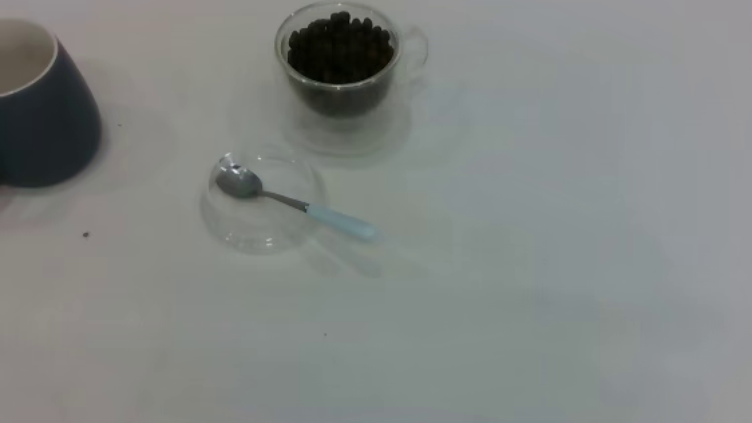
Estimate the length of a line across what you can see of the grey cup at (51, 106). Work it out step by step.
Real size ~ 10.1 cm
Edges: (51, 32), (51, 185)
Size in the image = 185 - 32 = 153 px
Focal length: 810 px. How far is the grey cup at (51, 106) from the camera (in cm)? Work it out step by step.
Depth = focal length * real size / size in the image = 810 * 10.1 / 153 = 53.5 cm
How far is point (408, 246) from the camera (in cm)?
56.5
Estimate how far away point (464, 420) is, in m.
0.497
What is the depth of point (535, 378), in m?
0.513
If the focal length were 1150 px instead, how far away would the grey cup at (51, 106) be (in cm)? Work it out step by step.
Depth = focal length * real size / size in the image = 1150 * 10.1 / 153 = 75.9 cm
